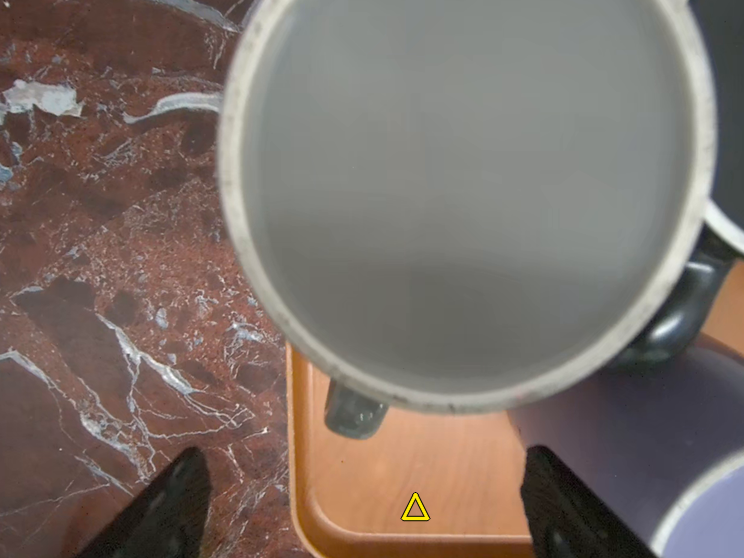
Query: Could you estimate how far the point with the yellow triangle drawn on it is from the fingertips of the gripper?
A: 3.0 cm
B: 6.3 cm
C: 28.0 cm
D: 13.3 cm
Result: D
